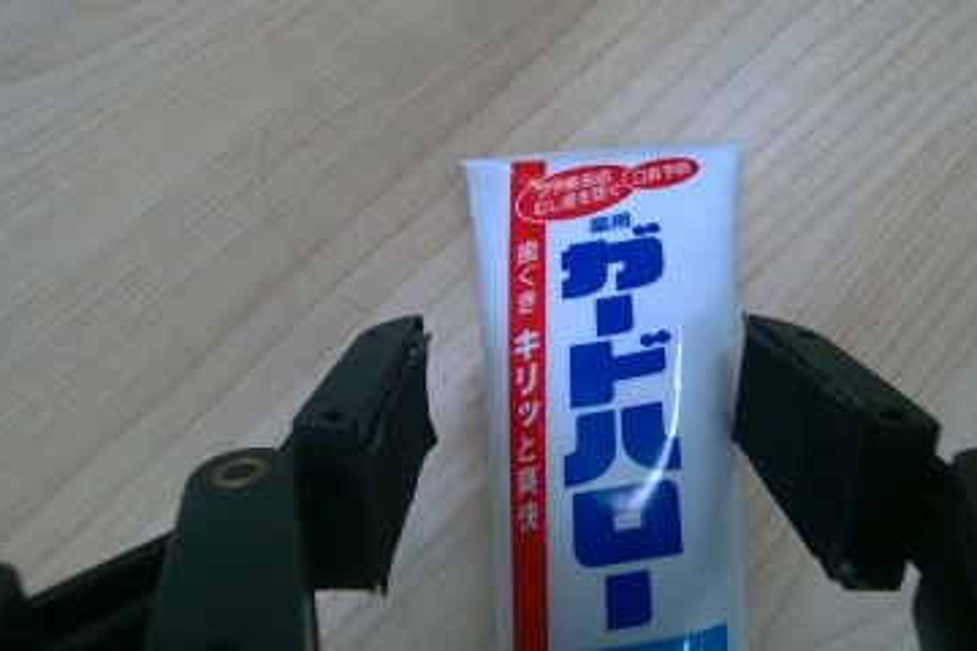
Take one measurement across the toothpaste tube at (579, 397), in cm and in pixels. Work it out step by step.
Real span ≈ 4.4 cm
Endpoints: (488, 398), (732, 397)
Span in the image = √((732 - 488)² + (398 - 397)²) = 244 px
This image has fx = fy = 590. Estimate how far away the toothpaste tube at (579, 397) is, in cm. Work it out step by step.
Depth = focal length · real span / span in the image = 590 · 4.4 / 244 = 10.6 cm
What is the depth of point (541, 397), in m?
0.11
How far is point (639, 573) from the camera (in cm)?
9.9
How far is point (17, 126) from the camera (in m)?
0.16
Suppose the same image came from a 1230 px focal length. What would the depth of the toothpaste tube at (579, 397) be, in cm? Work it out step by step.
Depth = focal length · real span / span in the image = 1230 · 4.4 / 244 = 22.2 cm
